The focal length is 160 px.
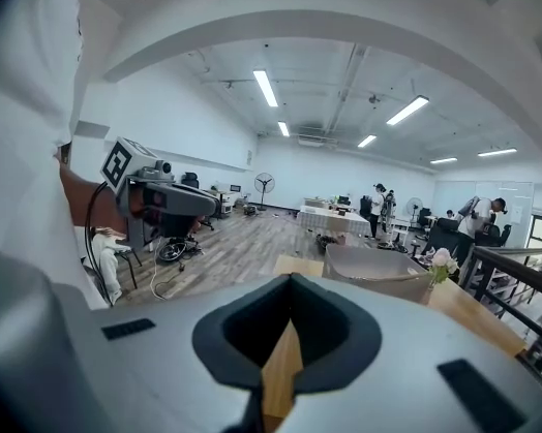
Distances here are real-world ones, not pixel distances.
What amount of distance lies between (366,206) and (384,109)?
9.871ft

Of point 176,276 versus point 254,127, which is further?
point 254,127

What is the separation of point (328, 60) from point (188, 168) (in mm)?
3388

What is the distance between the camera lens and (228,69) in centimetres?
219.2

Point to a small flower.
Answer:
[441,260]

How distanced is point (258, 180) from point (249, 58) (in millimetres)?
4132

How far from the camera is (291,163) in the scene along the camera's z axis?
552.8 centimetres

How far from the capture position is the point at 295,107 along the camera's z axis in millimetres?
3586

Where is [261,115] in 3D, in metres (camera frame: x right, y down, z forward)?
(-0.370, -3.106, 4.250)

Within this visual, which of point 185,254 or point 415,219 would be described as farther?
point 415,219

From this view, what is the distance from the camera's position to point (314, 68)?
6.543ft

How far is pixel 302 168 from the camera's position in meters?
5.475

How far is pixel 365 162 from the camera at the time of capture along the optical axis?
4928 millimetres

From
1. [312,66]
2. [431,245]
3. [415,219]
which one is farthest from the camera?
[415,219]

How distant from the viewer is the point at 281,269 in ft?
2.729

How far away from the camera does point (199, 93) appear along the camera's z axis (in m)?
2.498

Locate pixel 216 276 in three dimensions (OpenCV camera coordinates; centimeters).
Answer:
(-66.8, 73.6, 185.9)

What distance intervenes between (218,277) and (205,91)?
351.2cm

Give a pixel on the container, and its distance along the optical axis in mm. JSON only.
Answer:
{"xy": [374, 269], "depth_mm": 595}
